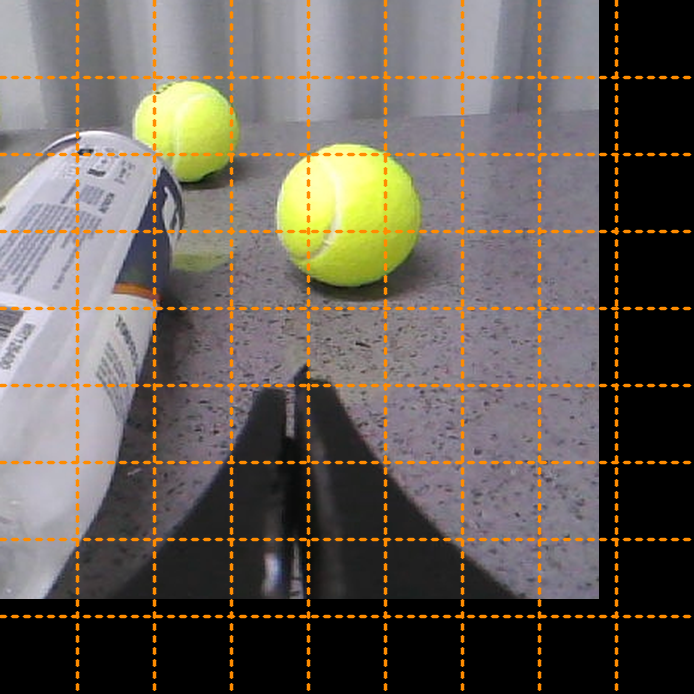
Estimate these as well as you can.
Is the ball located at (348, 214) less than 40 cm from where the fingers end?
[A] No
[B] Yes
[B]
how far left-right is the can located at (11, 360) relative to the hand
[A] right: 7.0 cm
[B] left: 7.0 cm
[B]
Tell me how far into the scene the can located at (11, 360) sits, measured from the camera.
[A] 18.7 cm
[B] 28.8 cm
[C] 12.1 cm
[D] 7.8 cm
[A]
